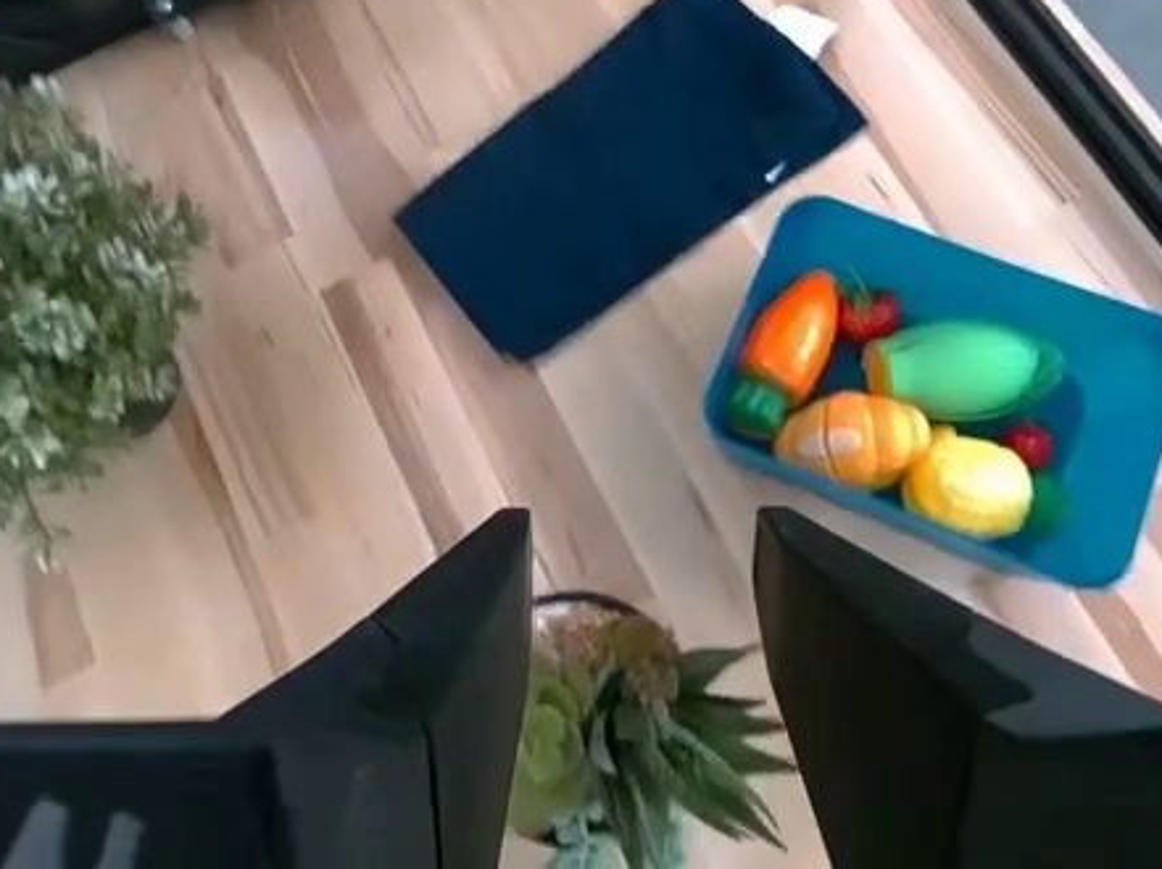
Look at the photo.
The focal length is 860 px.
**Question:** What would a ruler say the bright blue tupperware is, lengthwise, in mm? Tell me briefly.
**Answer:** I'd guess 190 millimeters.

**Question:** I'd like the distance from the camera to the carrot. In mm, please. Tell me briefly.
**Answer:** 413 millimeters or so.

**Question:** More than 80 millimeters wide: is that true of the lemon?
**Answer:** Nope.

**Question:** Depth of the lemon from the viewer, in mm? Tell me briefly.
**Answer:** I'd say 376 millimeters.

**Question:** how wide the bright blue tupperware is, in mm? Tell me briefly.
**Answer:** About 130 millimeters.

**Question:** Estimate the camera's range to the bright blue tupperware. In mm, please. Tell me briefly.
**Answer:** Estimated at 393 millimeters.

